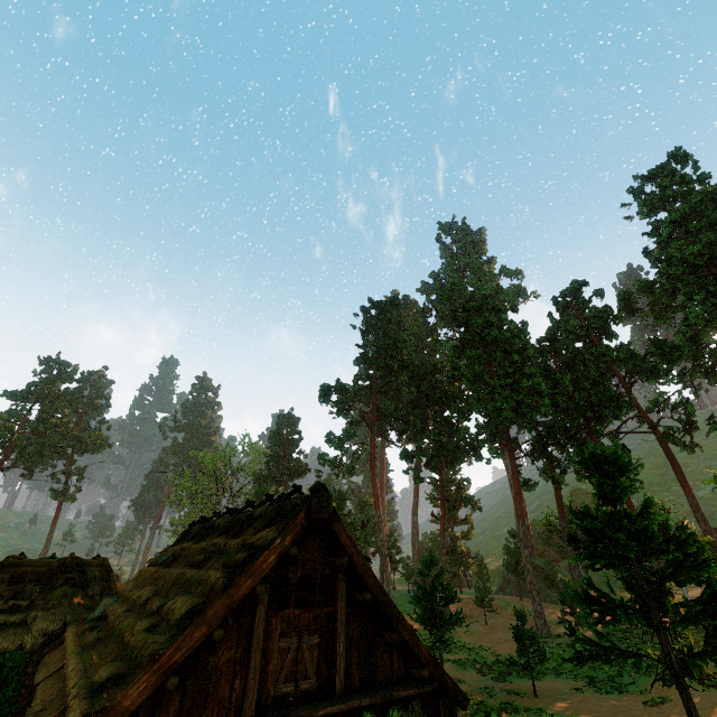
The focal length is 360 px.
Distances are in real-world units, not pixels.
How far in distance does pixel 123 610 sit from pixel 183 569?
2.44m

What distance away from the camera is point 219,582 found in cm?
752

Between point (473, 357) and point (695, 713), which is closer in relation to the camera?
point (695, 713)

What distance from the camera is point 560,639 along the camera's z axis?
25.1 metres

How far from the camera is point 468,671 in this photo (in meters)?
21.7

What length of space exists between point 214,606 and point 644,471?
74.5 meters

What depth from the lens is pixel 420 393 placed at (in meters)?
38.8

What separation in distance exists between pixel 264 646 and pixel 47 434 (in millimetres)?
69351

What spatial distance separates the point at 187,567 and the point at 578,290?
43.3 metres

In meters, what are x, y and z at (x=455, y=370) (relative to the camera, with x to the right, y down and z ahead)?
(9.21, 1.12, 34.06)

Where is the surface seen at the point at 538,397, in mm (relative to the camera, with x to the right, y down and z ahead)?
(15141, 3255, 30188)

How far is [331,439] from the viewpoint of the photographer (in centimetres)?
4084

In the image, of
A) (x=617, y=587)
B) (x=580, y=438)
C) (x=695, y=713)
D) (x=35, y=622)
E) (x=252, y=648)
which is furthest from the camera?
(x=617, y=587)

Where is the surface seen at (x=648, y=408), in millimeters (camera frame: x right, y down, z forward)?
(24032, 4137, 29750)

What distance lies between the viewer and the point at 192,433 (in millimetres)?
72875

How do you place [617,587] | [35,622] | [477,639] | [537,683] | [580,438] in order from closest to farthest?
[35,622], [537,683], [477,639], [580,438], [617,587]

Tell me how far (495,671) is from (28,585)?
25.0 metres

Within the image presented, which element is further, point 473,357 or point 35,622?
point 473,357

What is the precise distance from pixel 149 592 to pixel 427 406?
33.1m

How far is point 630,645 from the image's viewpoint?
71.9 ft

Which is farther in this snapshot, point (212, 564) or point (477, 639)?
point (477, 639)

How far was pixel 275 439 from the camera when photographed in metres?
53.1

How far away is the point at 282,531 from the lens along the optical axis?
327 inches
